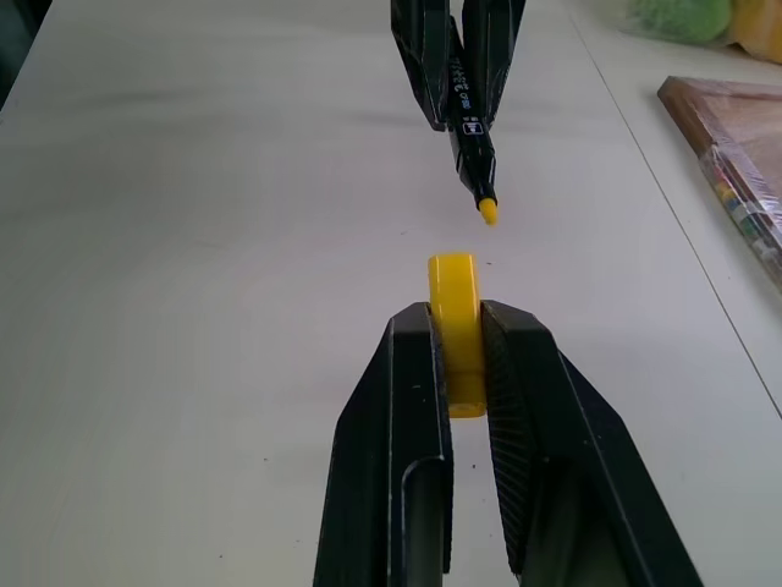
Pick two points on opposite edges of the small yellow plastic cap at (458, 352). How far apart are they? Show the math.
True size ≈ 3.3 cm
Edge pixels: (451, 253), (463, 417)
Size in the image = √((463 − 451)² + (417 − 253)²) = 164 px
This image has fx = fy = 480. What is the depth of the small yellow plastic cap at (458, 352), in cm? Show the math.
Distance from the camera = focal length × true size ÷ size in the image = 480 × 3.3 ÷ 164 = 9.7 cm
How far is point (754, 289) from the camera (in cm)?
29.1
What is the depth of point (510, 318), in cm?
8.4
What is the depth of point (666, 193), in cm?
32.9
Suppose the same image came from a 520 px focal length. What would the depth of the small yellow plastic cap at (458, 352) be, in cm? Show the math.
Distance from the camera = focal length × true size ÷ size in the image = 520 × 3.3 ÷ 164 = 10.5 cm
